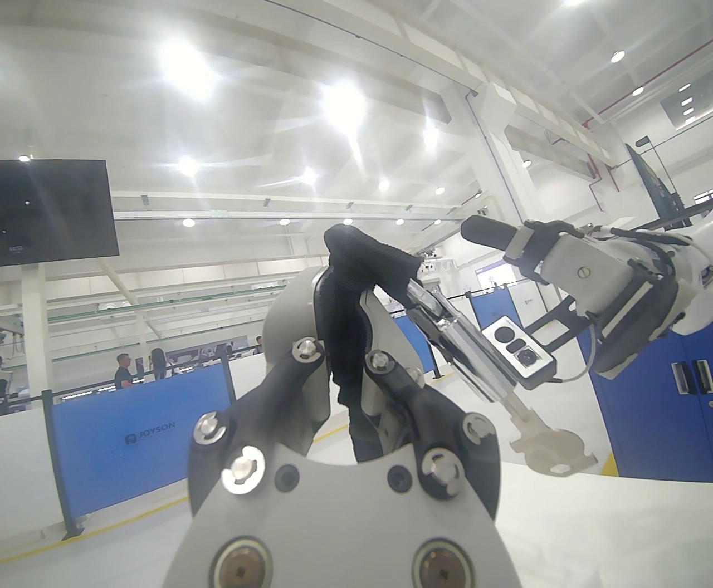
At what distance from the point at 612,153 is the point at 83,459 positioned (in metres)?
11.091

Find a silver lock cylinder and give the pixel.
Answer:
(446,327)

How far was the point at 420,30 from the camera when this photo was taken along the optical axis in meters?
3.532

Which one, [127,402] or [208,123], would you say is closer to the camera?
[127,402]

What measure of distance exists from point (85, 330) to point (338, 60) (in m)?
5.964

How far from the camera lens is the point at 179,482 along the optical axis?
240.3 cm

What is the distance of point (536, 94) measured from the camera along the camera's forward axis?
5184 mm

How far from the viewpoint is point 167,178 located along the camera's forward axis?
4.007 m

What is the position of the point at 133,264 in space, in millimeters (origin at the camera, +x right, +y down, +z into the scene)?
(-3944, -550, 4782)

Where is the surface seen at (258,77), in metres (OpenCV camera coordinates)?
(-1.161, -2.870, 3.391)

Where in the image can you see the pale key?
[549, 448]

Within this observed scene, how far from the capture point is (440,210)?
685.4cm

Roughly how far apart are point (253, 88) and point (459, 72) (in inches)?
123.00

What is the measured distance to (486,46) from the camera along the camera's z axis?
13.269 feet

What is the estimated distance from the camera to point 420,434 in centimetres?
6.9

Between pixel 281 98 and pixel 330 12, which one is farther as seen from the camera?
pixel 281 98

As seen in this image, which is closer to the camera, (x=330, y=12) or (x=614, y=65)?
(x=330, y=12)

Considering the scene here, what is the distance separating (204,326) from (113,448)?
3.780 m

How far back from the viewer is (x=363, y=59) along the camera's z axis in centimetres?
371.9
